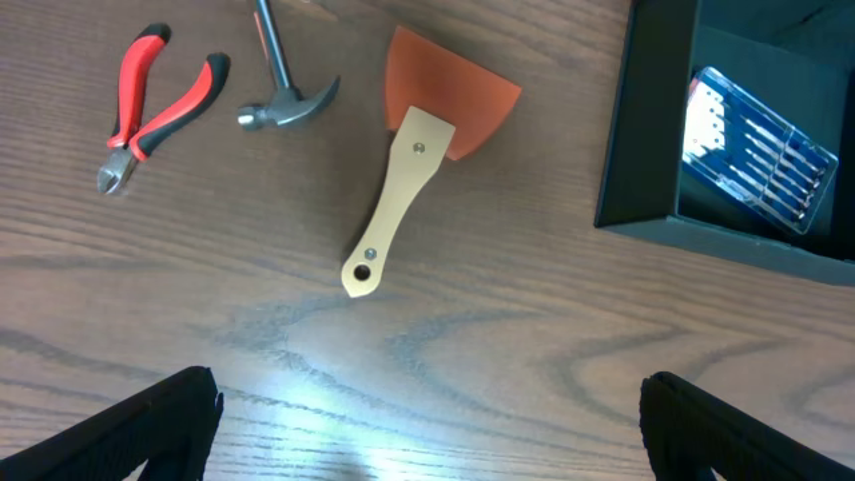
[request] how much to nudge the hand left or right for the case at 755,147
In centimeters, please. Leave out the unit. Use signs: + is right.
[reply] 24.6
[request] How far should I advance the hand so its fingertips are level with the case at 755,147, in centimeters? Leave out the unit.
[reply] 25.4
